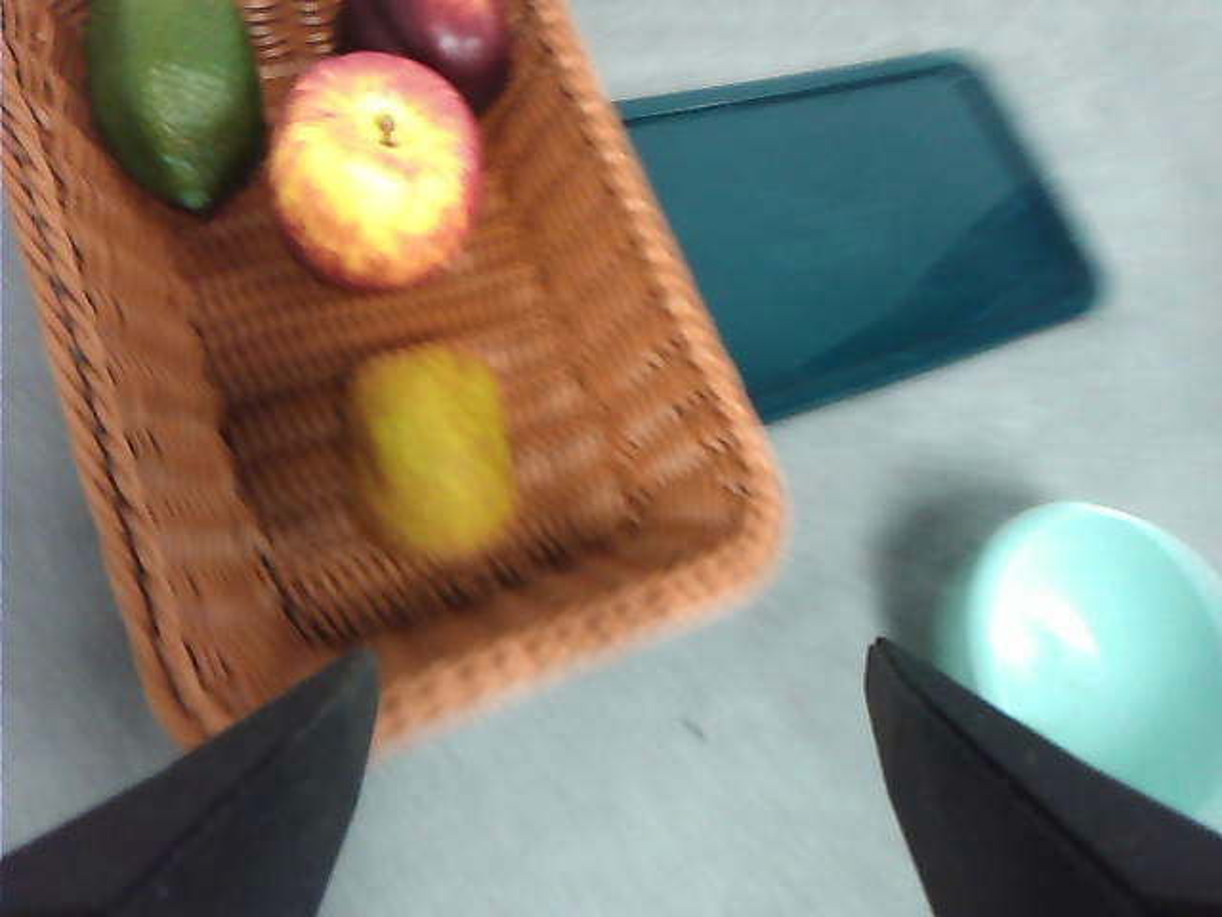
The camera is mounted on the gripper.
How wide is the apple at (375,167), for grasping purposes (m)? about 0.067 m
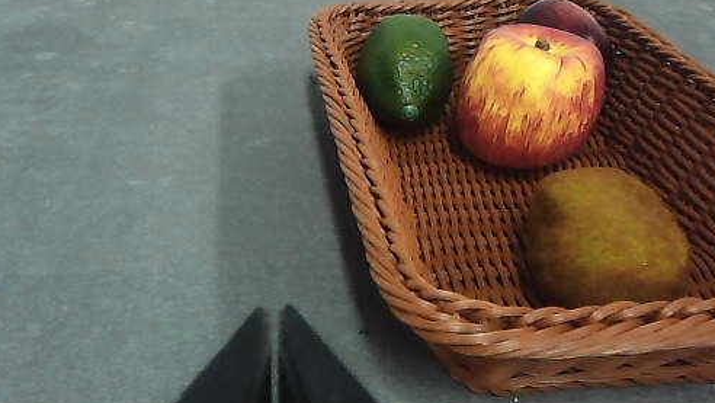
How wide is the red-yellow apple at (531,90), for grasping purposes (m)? about 0.066 m
